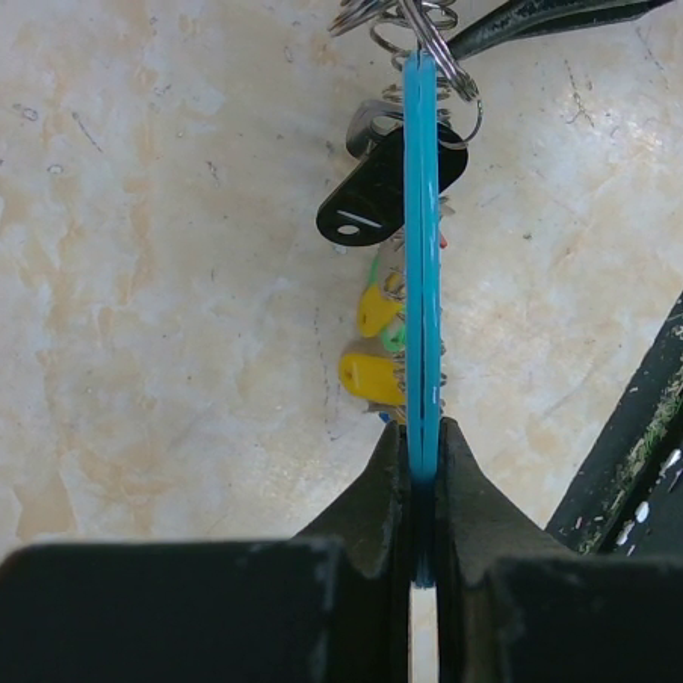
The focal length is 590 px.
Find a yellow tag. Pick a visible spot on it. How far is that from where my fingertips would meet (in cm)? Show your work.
Where the fingertips would meet: at (428, 439), depth ≈ 14.9 cm
Yellow tag: at (367, 377), depth ≈ 28.7 cm
Ahead = object depth - fingertip depth = 28.7 - 14.9 = 13.8 cm
Right of the fingertips ≈ -2.8 cm
Down from the fingertips ≈ -1.3 cm
Total distance = √(ahead² + right² + down²) = √(13.8² + (-2.8)² + (-1.3)²) = 14.1 cm
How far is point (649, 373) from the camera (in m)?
0.323
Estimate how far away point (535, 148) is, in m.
0.276
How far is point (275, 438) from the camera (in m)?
0.298
